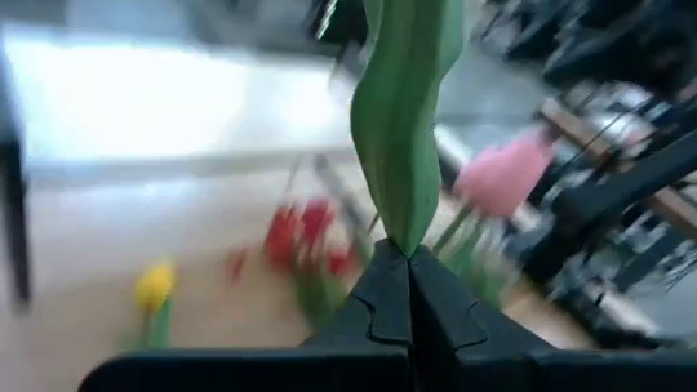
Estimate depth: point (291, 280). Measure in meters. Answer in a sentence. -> The camera sees point (291, 280) at a depth of 0.485 m.
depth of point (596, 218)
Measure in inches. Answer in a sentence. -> Relative to the camera, point (596, 218) sits at a depth of 23.0 in.
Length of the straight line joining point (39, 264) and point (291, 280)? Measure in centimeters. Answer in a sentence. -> The Euclidean distance from point (39, 264) to point (291, 280) measures 23.8 cm.
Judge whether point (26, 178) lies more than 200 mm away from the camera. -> yes
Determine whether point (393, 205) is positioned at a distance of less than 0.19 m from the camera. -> yes
